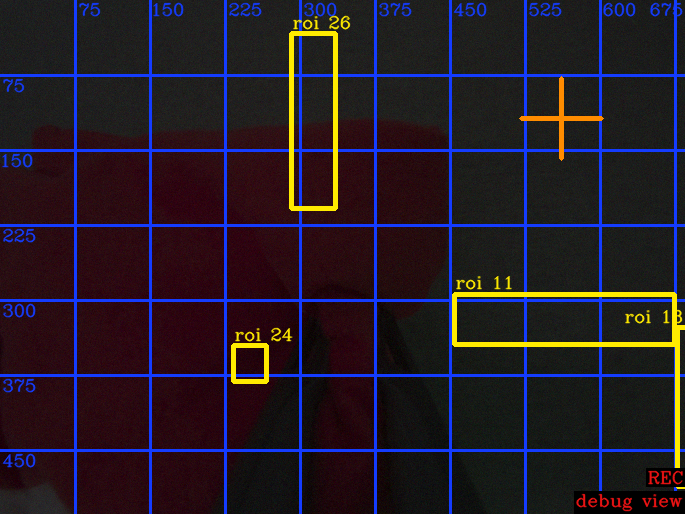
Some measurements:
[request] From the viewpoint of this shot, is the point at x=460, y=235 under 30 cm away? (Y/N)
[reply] Y
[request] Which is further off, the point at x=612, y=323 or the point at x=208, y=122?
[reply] the point at x=208, y=122
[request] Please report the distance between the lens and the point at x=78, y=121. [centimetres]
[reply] approximately 19.4 cm
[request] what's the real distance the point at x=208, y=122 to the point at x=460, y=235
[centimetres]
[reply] approximately 13.6 cm
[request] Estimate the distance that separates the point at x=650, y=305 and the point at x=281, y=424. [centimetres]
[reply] approximately 14.0 cm
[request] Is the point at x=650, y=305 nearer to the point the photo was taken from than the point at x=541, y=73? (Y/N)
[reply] Y
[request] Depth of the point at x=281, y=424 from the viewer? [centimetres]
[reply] approximately 6.4 cm
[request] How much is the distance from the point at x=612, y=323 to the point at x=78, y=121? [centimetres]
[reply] approximately 27.7 cm
